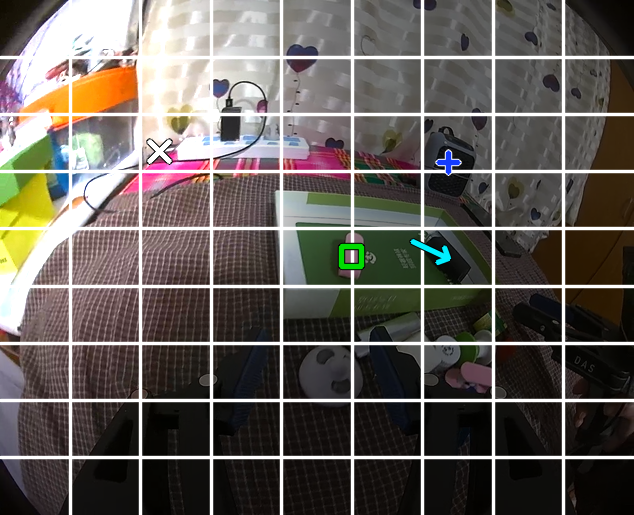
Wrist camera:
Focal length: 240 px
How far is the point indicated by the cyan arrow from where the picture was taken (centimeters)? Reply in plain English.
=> The camera sees the point indicated by the cyan arrow at a depth of 25.4 centimeters.
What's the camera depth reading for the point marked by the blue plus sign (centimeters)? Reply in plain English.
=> The image puts the point marked by the blue plus sign at a depth of 37.9 centimeters.
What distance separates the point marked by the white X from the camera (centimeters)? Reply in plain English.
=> Along the camera's viewing axis, the point marked by the white X is 37.5 centimeters out.
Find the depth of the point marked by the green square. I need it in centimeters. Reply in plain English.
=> The distance between the camera and the point marked by the green square comes out to 21.6 centimeters.
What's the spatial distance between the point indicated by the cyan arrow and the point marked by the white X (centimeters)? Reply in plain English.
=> Between the point indicated by the cyan arrow and the point marked by the white X, the distance is 53.4 centimeters.
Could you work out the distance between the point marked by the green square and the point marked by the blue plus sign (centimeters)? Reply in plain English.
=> Going straight from the point marked by the green square to the point marked by the blue plus sign covers 33.0 centimeters.
